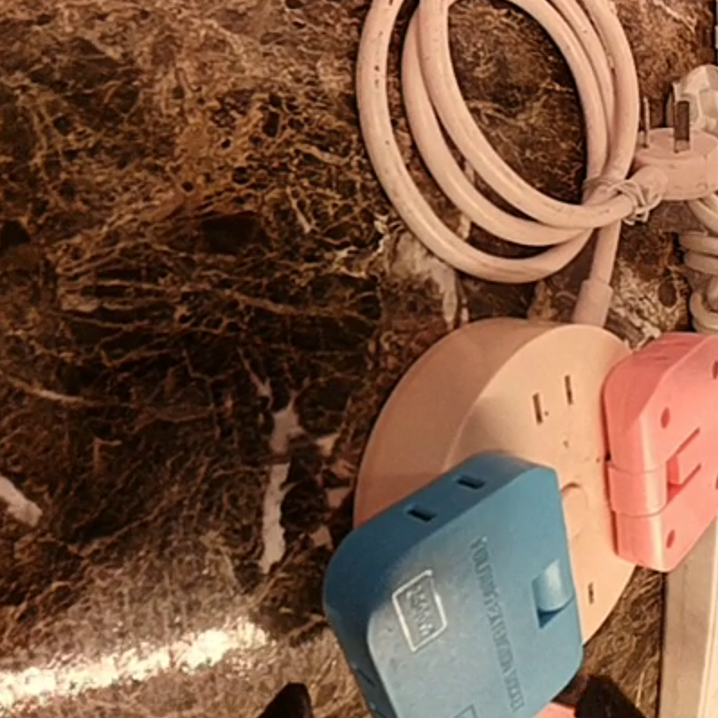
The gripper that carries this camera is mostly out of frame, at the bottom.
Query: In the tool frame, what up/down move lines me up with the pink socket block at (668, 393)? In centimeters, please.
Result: Up: 2.1 centimeters.
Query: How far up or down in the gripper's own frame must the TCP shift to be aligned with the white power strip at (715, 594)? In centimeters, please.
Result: Down: 10.3 centimeters.
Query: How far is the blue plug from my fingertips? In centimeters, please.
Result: 2.2 centimeters.
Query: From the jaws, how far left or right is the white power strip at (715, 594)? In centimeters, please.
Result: Right: 12.5 centimeters.
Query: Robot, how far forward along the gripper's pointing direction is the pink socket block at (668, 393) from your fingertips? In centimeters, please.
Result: 7.9 centimeters.
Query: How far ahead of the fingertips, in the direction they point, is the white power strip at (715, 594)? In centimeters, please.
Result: 12.7 centimeters.
